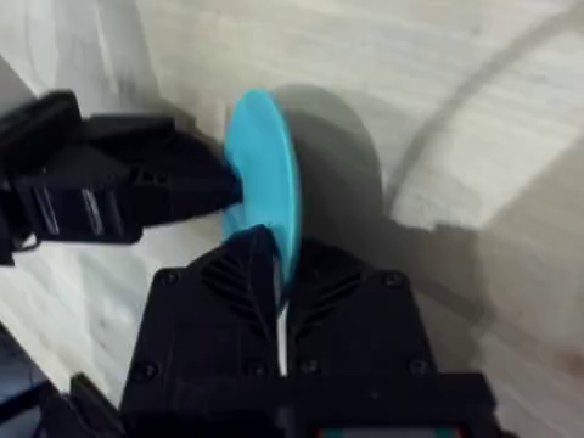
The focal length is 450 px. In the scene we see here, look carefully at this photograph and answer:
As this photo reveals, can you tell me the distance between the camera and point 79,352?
448 millimetres

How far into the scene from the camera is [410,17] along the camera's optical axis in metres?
0.183

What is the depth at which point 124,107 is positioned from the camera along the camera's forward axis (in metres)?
0.310

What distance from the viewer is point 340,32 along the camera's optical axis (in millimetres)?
203

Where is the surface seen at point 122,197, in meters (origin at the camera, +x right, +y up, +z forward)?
(-0.080, 0.010, 0.207)

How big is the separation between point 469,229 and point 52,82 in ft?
1.117

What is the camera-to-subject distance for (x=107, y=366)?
1.366 ft

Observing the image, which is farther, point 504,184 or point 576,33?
point 504,184

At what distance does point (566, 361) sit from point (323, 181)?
129mm

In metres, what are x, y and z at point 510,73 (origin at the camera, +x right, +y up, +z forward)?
(0.081, 0.054, 0.167)

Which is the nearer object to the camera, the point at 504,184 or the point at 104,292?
the point at 504,184

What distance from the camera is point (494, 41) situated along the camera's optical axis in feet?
0.552

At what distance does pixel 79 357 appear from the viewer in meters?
0.450

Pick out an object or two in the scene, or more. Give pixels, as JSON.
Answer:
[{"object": "plate", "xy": [267, 164]}]

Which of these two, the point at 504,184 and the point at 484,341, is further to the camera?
the point at 484,341

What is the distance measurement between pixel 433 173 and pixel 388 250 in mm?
43

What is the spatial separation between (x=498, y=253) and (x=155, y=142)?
0.187m

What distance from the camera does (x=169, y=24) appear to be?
26.5cm
